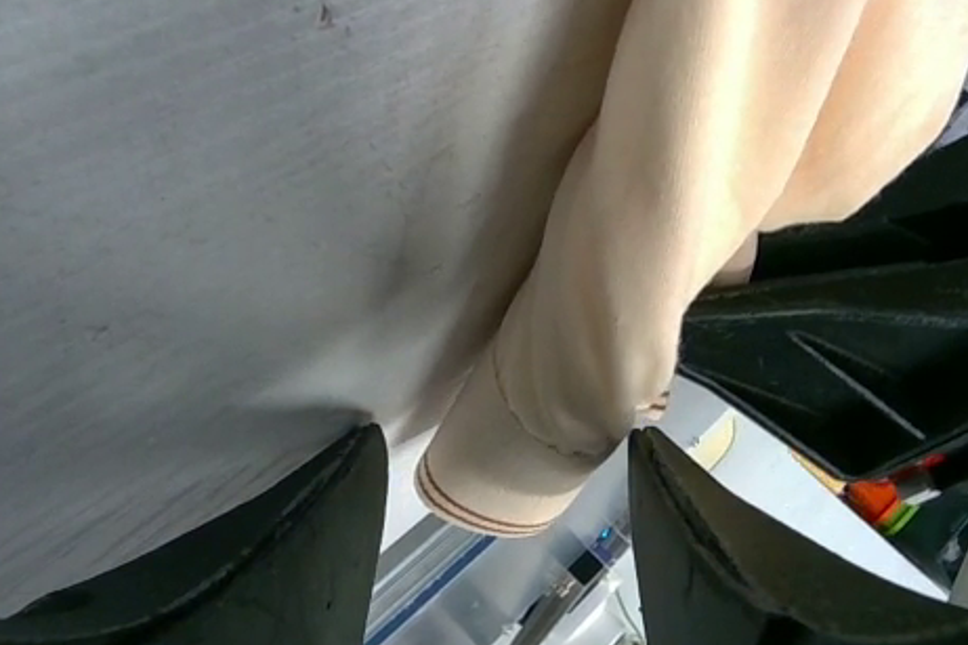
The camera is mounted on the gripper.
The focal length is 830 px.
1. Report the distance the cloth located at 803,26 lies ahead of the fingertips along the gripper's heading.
0.5 inches.
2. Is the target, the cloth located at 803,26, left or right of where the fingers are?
Right.
